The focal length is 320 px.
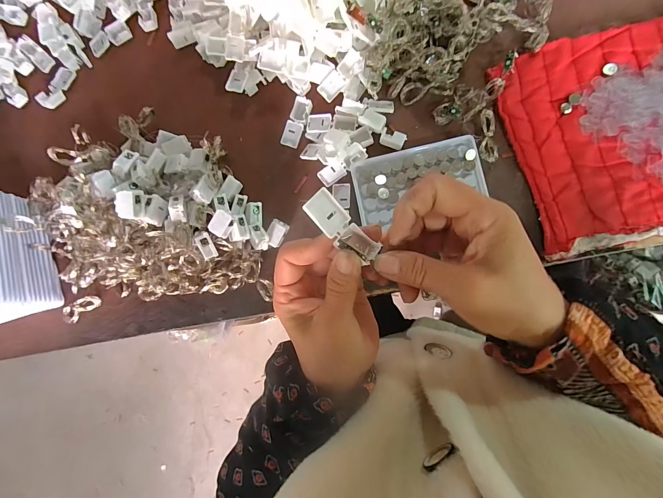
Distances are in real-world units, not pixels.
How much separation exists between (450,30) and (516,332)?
30.8 centimetres

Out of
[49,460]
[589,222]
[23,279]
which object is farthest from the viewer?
[49,460]

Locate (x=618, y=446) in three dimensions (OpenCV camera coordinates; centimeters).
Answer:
(16.0, 11.0, 17.9)

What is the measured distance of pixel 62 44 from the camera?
399 mm

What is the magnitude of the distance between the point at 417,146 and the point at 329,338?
0.229 m

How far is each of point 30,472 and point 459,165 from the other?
1.845m

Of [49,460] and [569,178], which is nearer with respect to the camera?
[569,178]

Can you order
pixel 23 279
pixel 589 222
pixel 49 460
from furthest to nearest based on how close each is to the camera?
pixel 49 460, pixel 23 279, pixel 589 222

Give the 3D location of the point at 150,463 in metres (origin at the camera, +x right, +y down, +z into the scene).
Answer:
(-0.620, 0.733, 1.099)

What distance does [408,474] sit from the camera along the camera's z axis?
0.217m

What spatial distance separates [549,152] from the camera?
1.064 feet

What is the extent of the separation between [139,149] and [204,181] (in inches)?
4.39

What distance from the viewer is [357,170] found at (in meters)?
0.343

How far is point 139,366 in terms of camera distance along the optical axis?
114.8cm

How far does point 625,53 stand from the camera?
320mm

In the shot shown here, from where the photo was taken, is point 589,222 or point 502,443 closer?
point 502,443

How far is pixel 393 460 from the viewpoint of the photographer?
0.219 m

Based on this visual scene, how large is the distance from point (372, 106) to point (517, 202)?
183mm

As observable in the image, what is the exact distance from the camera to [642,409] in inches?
7.60

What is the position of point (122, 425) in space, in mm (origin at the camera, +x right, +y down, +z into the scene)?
(-751, 633, 1154)

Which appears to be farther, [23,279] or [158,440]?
[158,440]

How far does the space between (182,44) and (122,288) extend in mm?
299

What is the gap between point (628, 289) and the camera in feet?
2.136
